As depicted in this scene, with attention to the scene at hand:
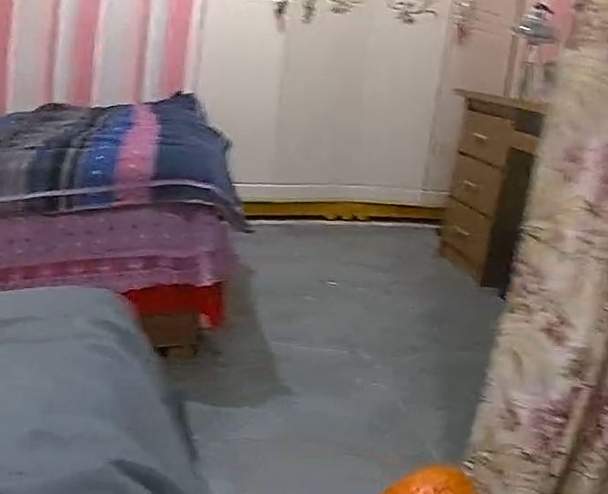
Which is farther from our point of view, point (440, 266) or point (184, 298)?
point (440, 266)

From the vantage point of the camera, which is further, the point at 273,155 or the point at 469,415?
the point at 273,155

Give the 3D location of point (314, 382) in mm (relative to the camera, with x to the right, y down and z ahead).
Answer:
(24, 331, 1344)

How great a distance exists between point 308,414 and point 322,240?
4.338 feet

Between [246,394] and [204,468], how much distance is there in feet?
0.912

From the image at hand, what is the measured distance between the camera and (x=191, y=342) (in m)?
1.390

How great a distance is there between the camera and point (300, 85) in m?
2.591

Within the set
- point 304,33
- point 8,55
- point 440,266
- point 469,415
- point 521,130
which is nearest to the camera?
point 469,415

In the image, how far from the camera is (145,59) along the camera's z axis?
295.5 cm

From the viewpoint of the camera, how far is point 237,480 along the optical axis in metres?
0.990

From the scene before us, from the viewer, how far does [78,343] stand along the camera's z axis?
0.440 metres

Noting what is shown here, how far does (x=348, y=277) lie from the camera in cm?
205.5

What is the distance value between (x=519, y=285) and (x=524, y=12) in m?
2.491

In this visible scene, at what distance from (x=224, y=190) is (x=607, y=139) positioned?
2.803ft

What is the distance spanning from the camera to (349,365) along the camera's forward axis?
1.442 metres

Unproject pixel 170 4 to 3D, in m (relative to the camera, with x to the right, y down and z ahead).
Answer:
(-0.787, -1.384, 2.887)

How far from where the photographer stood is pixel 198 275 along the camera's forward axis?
124.7 centimetres

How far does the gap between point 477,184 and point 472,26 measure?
1.066 meters

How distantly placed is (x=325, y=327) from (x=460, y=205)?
0.937 meters

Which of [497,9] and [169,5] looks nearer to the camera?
[497,9]

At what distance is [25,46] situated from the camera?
275.5cm

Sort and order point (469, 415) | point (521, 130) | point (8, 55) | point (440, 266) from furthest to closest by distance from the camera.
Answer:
point (8, 55) > point (440, 266) > point (521, 130) > point (469, 415)

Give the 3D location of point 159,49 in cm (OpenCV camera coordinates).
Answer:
(-84.0, -113.2, 295.4)
